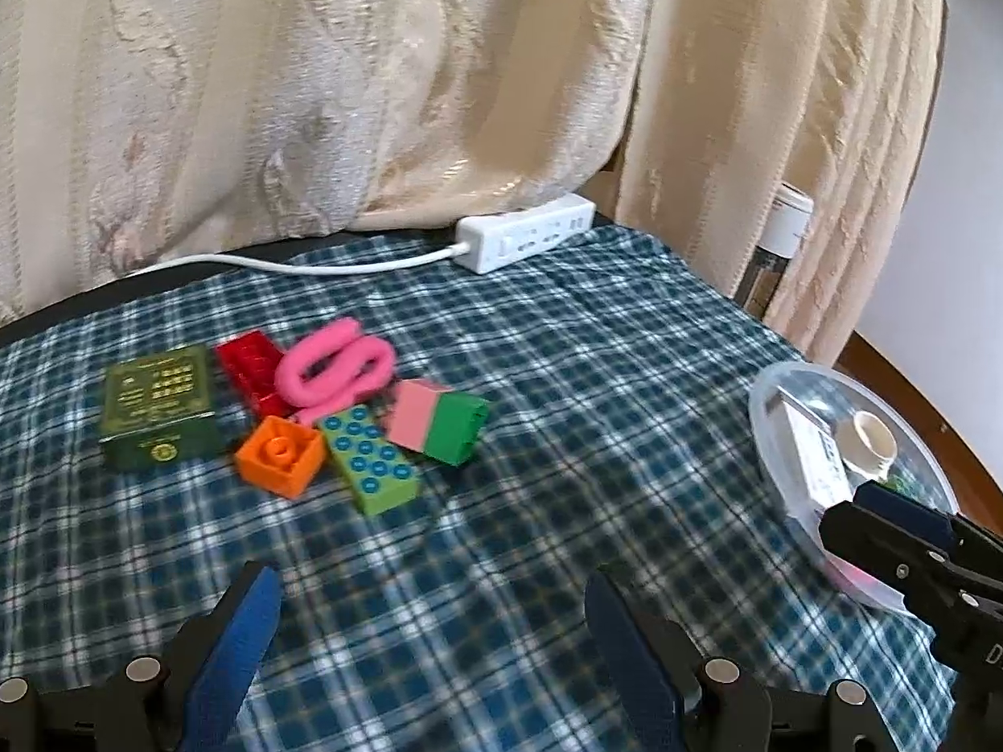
Would it be wrong to say the dark green box at pixel [157, 408] is in the right half of the picture?
Answer: yes
Which side of the white power strip at pixel [497, 240], right or left from the camera's view, is nearer to the orange brick at pixel [282, 454] for a hand to reach in?
Answer: left
Listing them right to left as the camera sees them, which should I name first, the white power strip at pixel [497, 240] or the orange brick at pixel [282, 454]?
Answer: the white power strip
Does a band rising from the image's bottom edge touch the orange brick at pixel [282, 454] before it touches the white power strip at pixel [497, 240]?
Answer: yes
If someone denied that the orange brick at pixel [282, 454] is nearer the camera than the white power strip at pixel [497, 240], would they be right or wrong?
Answer: wrong
Rebuilding this photo as paper cutout layers, should the white power strip at pixel [497, 240] be placed in front of the orange brick at pixel [282, 454]?
Answer: no
